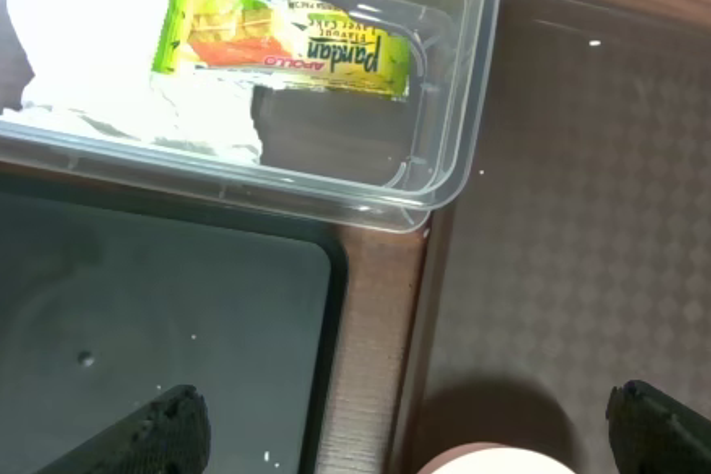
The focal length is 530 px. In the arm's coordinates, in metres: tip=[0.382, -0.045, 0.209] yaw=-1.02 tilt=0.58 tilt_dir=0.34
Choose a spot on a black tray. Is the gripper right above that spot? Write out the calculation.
Black tray: at (78, 296)
Spot straight below the gripper: (349, 324)
Gap right in the picture ≈ -0.151 m
Gap up in the picture ≈ 0.014 m
Picture right, in the arm's axes = (cos(yaw), sin(yaw)) = (cos(-1.02), sin(-1.02)) = (0.523, -0.852)
Picture up, in the arm's axes = (-sin(yaw), cos(yaw)) = (0.852, 0.523)
Move = gap right * picture right + gap up * picture up = -0.151 * (0.523, -0.852) + 0.014 * (0.852, 0.523) = (-0.067, 0.136) m
Target = tip + move = (0.382, -0.045) + (-0.067, 0.136) = (0.315, 0.091) m
Distance to move = sqrt((-0.067)^2 + 0.136^2) = 0.152 m
Lined up (within 0.02 m)? 0.152 >= 0.02, so no
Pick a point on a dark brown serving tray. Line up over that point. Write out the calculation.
Dark brown serving tray: at (622, 229)
Spot straight below the gripper: (349, 324)
Gap right in the picture ≈ 0.170 m
Gap up in the picture ≈ 0.060 m
Picture right, in the arm's axes = (cos(yaw), sin(yaw)) = (cos(-1.02), sin(-1.02)) = (0.523, -0.852)
Picture up, in the arm's axes = (-sin(yaw), cos(yaw)) = (0.852, 0.523)
Move = gap right * picture right + gap up * picture up = 0.170 * (0.523, -0.852) + 0.060 * (0.852, 0.523) = (0.140, -0.113) m
Target = tip + move = (0.382, -0.045) + (0.140, -0.113) = (0.522, -0.158) m
Distance to move = sqrt(0.140^2 + (-0.113)^2) = 0.180 m
Already lined up (within 0.02 m)? 0.180 >= 0.02, so no
